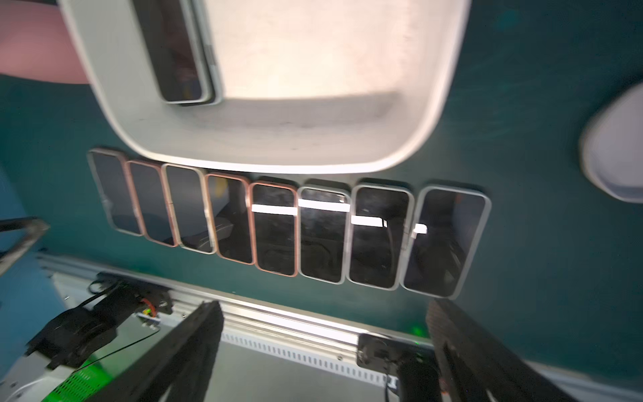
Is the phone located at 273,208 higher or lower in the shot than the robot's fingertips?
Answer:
higher
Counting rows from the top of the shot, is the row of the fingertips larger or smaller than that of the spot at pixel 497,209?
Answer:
larger
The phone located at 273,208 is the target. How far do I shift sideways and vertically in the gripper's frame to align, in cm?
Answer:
left by 7.5, down by 7.6
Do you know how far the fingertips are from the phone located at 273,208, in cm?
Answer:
24.8
